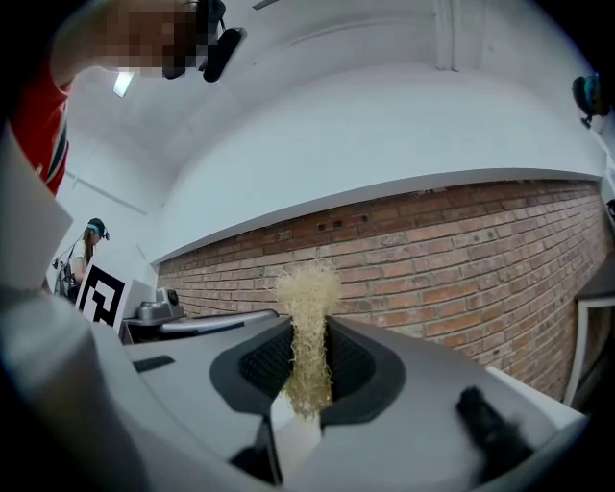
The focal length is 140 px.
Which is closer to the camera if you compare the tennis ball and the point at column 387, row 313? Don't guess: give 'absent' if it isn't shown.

absent

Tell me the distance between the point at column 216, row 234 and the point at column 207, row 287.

Roughly 408 millimeters

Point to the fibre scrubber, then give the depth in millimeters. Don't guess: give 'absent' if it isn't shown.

column 307, row 288, 96 millimeters

